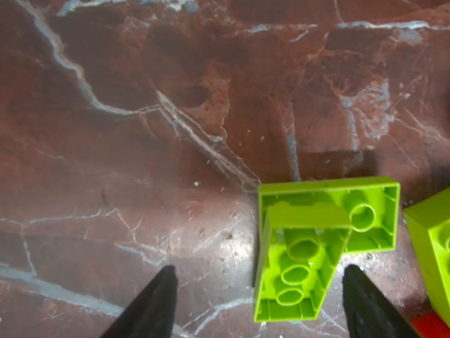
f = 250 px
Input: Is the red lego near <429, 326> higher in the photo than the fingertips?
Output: No.
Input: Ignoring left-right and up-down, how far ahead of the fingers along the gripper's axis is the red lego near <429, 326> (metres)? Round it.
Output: Something like 0.02 metres.
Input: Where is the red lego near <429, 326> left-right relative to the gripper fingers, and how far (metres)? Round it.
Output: Estimate: 0.10 metres right.
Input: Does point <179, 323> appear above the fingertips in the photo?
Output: No.
